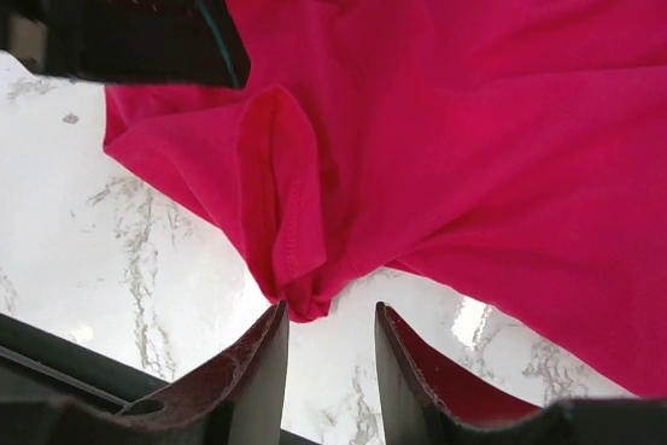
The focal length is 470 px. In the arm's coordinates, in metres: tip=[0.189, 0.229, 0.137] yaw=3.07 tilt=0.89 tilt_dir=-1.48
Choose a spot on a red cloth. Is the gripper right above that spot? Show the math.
Red cloth: at (495, 129)
Going straight down, the gripper lands at: (374, 289)
Offset right in the picture ≈ 0.066 m
Offset up in the picture ≈ 0.085 m
Picture right, in the arm's axes = (cos(yaw), sin(yaw)) = (cos(3.07), sin(3.07)) = (-0.997, 0.072)
Picture up, in the arm's axes = (-sin(yaw), cos(yaw)) = (-0.072, -0.997)
Move = offset right · picture right + offset up · picture up = 0.066 · (-0.997, 0.072) + 0.085 · (-0.072, -0.997) = (-0.072, -0.080) m
Goal = tip + move = (0.189, 0.229) + (-0.072, -0.080) = (0.117, 0.149) m
Length of the move = √((-0.072)² + (-0.080)²) = 0.108 m
Lined up (within 0.02 m)? 0.108 ≥ 0.02, so no
